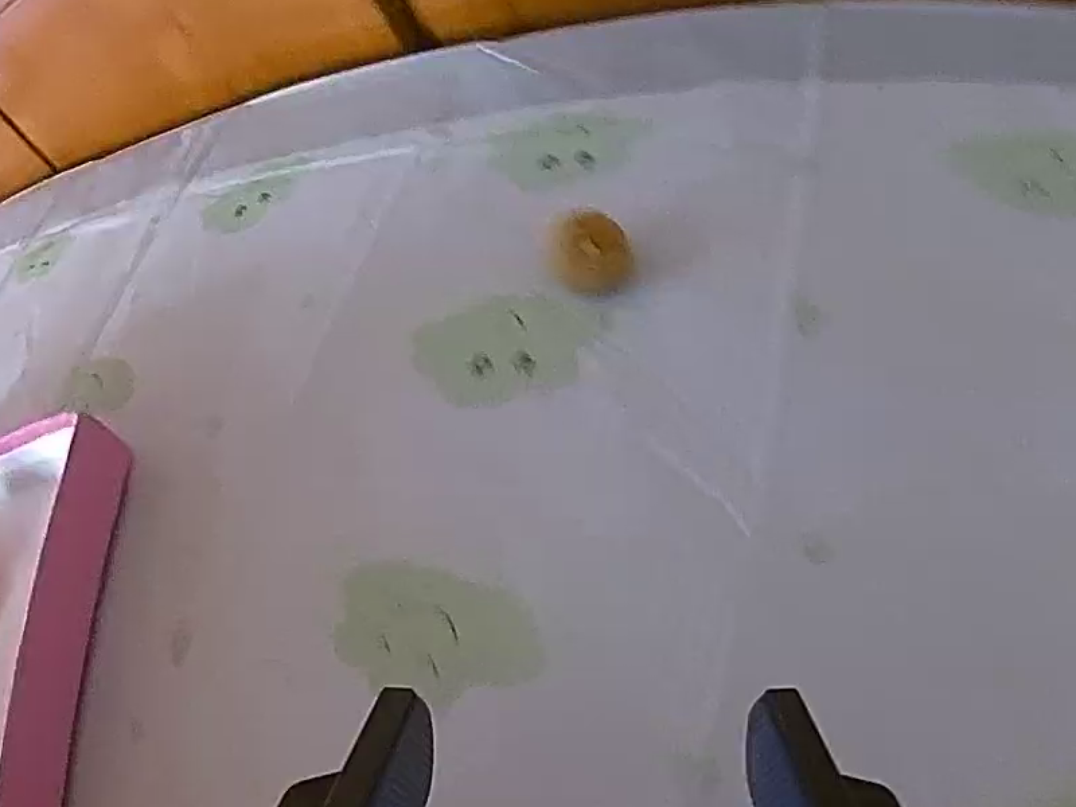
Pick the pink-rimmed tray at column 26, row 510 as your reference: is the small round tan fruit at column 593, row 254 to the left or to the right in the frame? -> right
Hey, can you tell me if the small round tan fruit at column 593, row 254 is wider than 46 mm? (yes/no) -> no
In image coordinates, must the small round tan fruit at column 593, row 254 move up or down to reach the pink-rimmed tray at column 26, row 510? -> down
